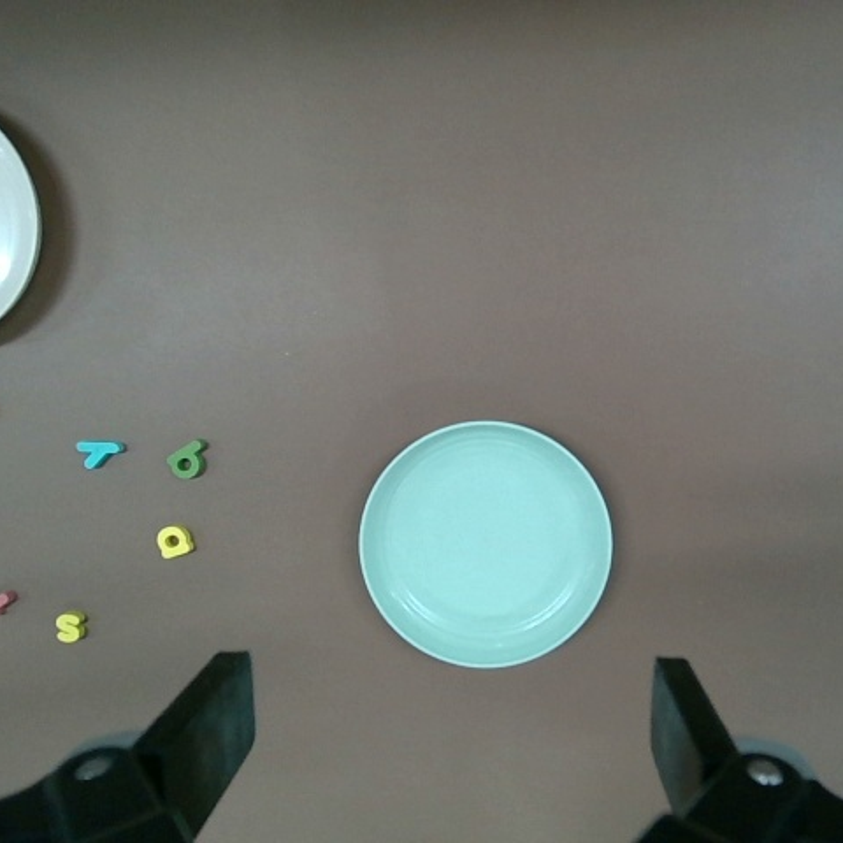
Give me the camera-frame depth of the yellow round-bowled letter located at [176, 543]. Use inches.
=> 22.3 inches.
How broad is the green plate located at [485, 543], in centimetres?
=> 20.1 centimetres.
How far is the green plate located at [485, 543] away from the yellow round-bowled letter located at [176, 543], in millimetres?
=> 259 millimetres.
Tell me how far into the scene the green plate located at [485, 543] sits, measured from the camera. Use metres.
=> 0.553 metres.
